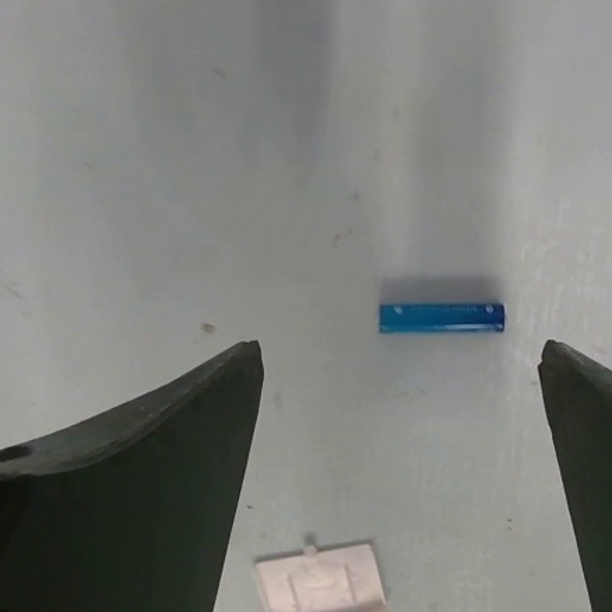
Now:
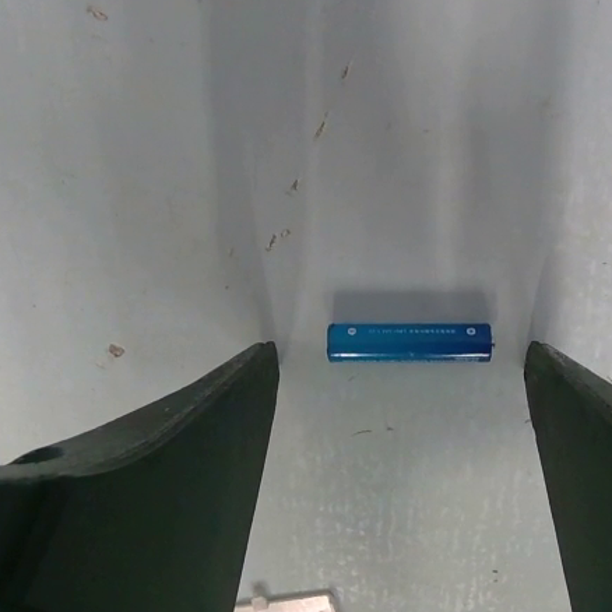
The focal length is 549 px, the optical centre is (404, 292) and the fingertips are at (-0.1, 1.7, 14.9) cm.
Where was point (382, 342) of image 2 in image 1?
[421, 318]
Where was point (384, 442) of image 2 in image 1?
[419, 404]
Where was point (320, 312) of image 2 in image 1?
[371, 294]
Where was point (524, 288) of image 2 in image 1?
[528, 274]
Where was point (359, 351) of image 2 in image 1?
[403, 324]
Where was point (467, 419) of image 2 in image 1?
[485, 383]
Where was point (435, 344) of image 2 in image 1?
[461, 320]
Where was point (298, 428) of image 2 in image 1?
[350, 392]
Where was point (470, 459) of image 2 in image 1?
[487, 418]
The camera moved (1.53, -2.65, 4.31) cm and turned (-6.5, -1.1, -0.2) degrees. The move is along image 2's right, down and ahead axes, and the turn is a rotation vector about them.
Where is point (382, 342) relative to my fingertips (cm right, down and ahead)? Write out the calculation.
Same point in image 1: (421, 318)
Lens distortion: small
With the camera's turn undone = (421, 318) rotated by (6.5, 1.1, 0.2) degrees = (432, 256)
Shift in y = 256 − 342 = -86 px
Pixels from centre = 256 − 292 = -36 px
Depth = (focal length × move down − pixels from centre × move ahead) ÷ shift = (549 × (-2.65) − (-36) × 4.31) ÷ (-86) = (-1454.85 − (-155.16)) ÷ (-86) = -1299.69 ÷ (-86) = 15.1 cm
Right of the camera = (x − centre x) × depth ÷ focal length = (382 − 404) × 15.1 ÷ 549 = -0.6 cm
Down from the camera = (y − centre y) × depth ÷ focal length = (342 − 292) × 15.1 ÷ 549 = 1.4 cm
Offset = (right, down, depth) − fingertips = (-0.6, 1.4, 15.1) − (-0.1, 1.7, 14.9) = (-0.5, -0.3, 0.2) cm
Between the fingers? yes
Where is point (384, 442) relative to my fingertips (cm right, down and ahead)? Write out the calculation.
Same point in image 1: (419, 404)
Lens distortion: small
With the camera's turn undone = (419, 404) rotated by (6.5, 1.1, 0.2) degrees = (429, 340)
Shift in y = 340 − 442 = -102 px
Pixels from centre = 340 − 292 = 48 px
Depth = (focal length × move down − pixels from centre × move ahead) ÷ shift = (549 × (-2.65) − 48 × 4.31) ÷ (-102) = (-1454.85 − 206.88) ÷ (-102) = -1661.73 ÷ (-102) = 16.3 cm
Right of the camera = (x − centre x) × depth ÷ focal length = (384 − 404) × 16.3 ÷ 549 = -0.6 cm
Down from the camera = (y − centre y) × depth ÷ focal length = (442 − 292) × 16.3 ÷ 549 = 4.5 cm
Offset = (right, down, depth) − fingertips = (-0.6, 4.5, 16.3) − (-0.1, 1.7, 14.9) = (-0.5, 2.8, 1.4) cm
Between the fingers? no
